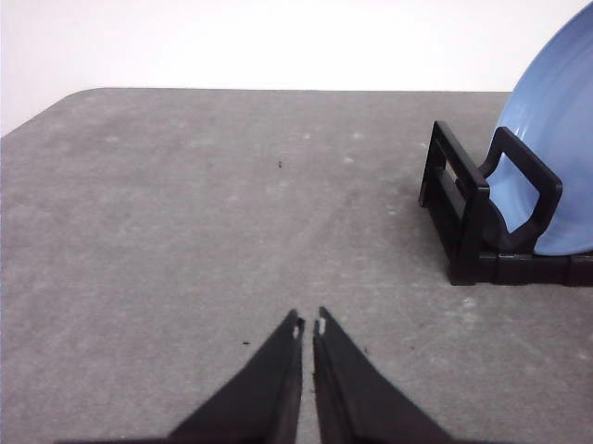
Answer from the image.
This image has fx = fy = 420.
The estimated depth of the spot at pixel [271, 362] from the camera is 3.6 inches.
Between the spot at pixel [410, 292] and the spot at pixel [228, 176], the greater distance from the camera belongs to the spot at pixel [228, 176].
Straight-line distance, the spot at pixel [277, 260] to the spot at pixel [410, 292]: 4.1 inches.
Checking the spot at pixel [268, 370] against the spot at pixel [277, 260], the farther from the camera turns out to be the spot at pixel [277, 260].
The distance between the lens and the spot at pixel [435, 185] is 14.7 inches.
